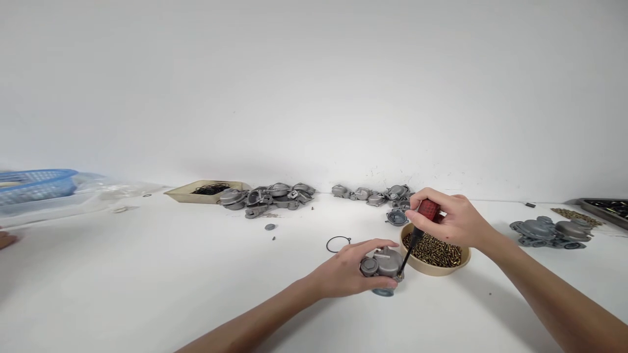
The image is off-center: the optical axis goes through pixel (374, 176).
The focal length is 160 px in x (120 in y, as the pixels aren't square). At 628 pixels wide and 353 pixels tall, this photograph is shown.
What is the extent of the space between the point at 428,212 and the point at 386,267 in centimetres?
14.7

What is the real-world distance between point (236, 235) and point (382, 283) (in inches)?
15.76

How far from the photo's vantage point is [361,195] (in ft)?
1.832

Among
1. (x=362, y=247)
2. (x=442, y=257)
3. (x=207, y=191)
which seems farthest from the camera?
(x=207, y=191)

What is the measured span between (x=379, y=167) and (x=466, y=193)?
36.6cm

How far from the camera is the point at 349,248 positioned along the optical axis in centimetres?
26.1

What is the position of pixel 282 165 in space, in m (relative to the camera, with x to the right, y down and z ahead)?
(-0.393, -0.062, 0.665)

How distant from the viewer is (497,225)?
0.487 meters

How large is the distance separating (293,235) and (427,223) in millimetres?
370

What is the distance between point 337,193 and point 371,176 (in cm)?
15.0

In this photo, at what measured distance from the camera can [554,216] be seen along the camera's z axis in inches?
20.78

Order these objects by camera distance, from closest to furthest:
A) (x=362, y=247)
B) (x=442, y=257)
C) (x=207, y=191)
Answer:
(x=362, y=247)
(x=442, y=257)
(x=207, y=191)

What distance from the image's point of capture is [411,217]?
0.680 feet

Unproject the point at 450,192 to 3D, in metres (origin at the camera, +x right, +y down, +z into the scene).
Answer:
(0.289, 0.081, 0.601)

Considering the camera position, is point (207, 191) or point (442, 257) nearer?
point (442, 257)

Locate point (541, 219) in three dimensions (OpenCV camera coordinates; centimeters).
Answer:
(42.0, 14.4, 39.3)

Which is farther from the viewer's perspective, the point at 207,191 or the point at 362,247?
the point at 207,191

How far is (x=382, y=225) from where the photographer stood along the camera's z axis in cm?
45.6

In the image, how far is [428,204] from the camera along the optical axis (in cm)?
20.5

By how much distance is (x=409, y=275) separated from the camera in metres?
0.306

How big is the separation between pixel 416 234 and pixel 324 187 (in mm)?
471

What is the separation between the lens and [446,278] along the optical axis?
0.315 m
